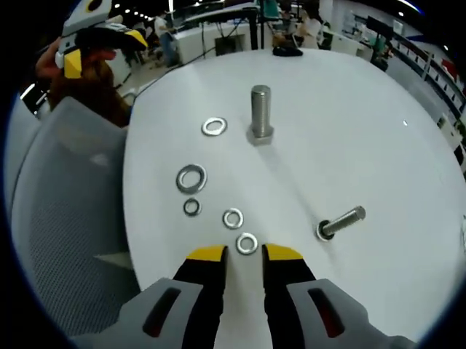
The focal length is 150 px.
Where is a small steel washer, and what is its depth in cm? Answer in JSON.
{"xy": [231, 211], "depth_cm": 14.1}
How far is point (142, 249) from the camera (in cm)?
12.7
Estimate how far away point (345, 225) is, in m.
0.09
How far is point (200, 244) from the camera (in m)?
0.13
